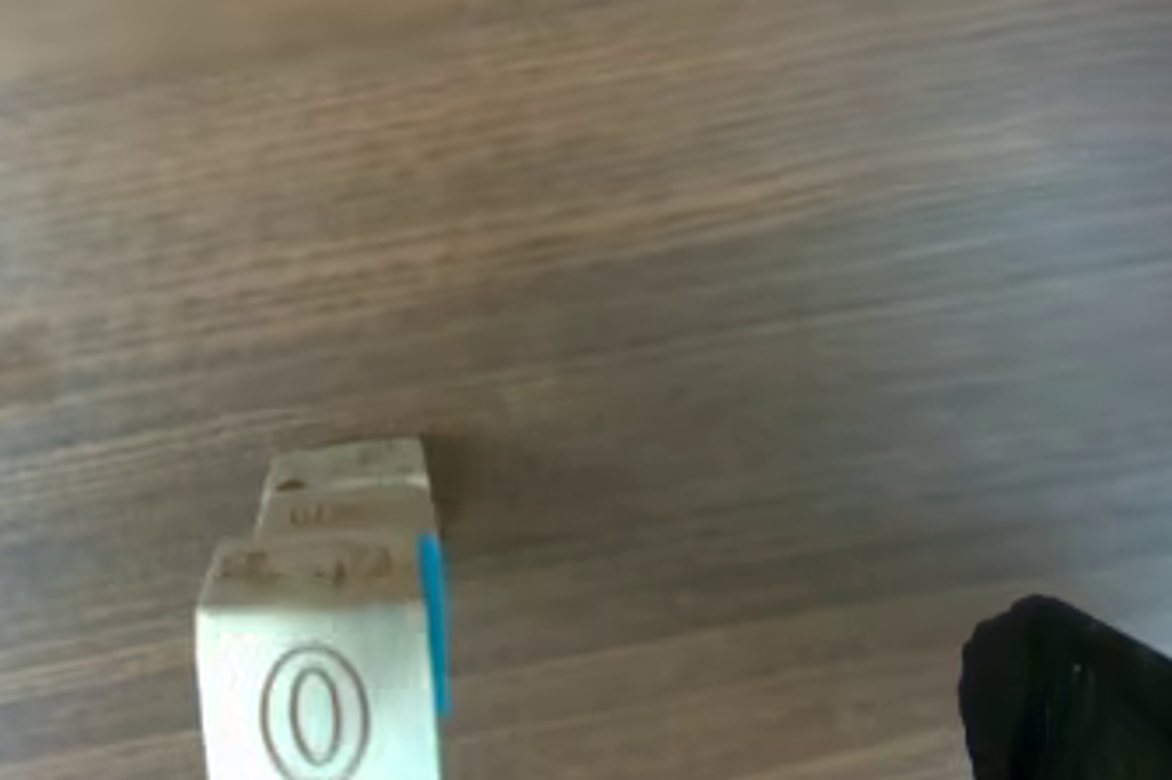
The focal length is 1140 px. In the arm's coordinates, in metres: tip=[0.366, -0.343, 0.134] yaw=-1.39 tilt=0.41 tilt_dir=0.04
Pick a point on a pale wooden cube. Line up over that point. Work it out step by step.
Pale wooden cube: at (316, 669)
Where the gripper would land: (396, 386)
Gap right in the picture ≈ -0.012 m
Gap up in the picture ≈ -0.021 m
Picture right, in the arm's axes = (cos(yaw), sin(yaw)) = (cos(-1.39), sin(-1.39)) = (0.180, -0.984)
Picture up, in the arm's axes = (-sin(yaw), cos(yaw)) = (0.984, 0.180)
Move = gap right × picture right + gap up × picture up = -0.012 × (0.180, -0.984) + (-0.021) × (0.984, 0.180) = (-0.023, 0.008) m
Goal = tip + move = (0.366, -0.343) + (-0.023, 0.008) = (0.343, -0.335) m
Distance to move = √((-0.023)² + 0.008²) = 0.024 m
Lined up already (within 0.02 m)? 0.024 ≥ 0.02, so no
